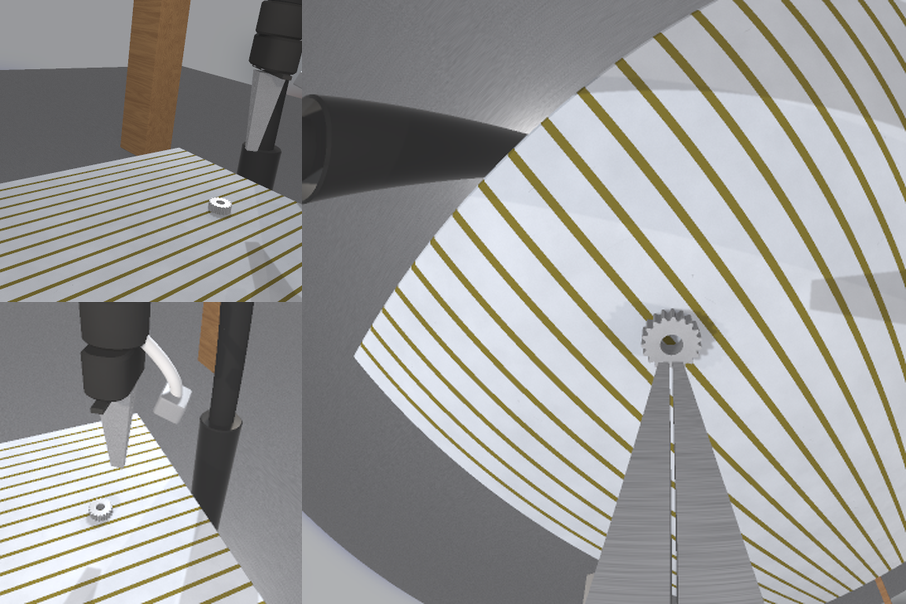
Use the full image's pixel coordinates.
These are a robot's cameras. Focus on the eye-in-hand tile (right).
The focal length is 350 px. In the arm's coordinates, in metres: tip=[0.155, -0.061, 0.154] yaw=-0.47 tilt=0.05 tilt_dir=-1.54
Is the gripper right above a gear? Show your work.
Gear: pixel (671, 327)
Going straight down, the gripper lands at: (664, 285)
Error right in the picture ~ 0.004 m
Error up in the picture ~ -0.023 m
Picture right, in the arm's axes = (cos(yaw), sin(yaw)) = (cos(-0.47), sin(-0.47)) = (0.892, -0.453)
Picture up, in the arm's axes = (-sin(yaw), cos(yaw)) = (0.453, 0.892)
Move = error right * picture right + error up * picture up = 0.004 * (0.892, -0.453) + (-0.023) * (0.453, 0.892) = (-0.007, -0.022) m
Target = tip + move = (0.155, -0.061) + (-0.007, -0.022) = (0.148, -0.083) m
Distance to move = sqrt((-0.007)**2 + (-0.022)**2) = 0.023 m
Lined up (within 0.02 m)? 0.023 >= 0.02, so no
